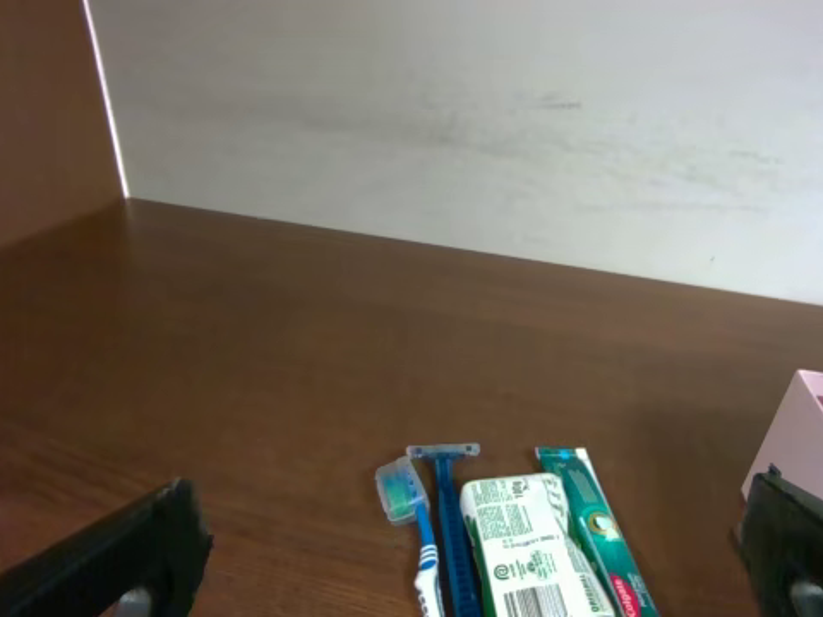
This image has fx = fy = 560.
> The blue razor at pixel x=444, y=455 is on the left or the right of the end effector?
left
> What is the lateral distance, with direction, from the gripper tips to the toothbrush at pixel x=402, y=494?
left by 4.1 cm
> How far should the end effector advance along its axis to be level with the blue razor at pixel x=444, y=455?
around 20.1 cm
> If the hand keeps moving straight where it points, how far until the fingertips are level with the toothbrush at pixel x=402, y=494?
around 16.4 cm
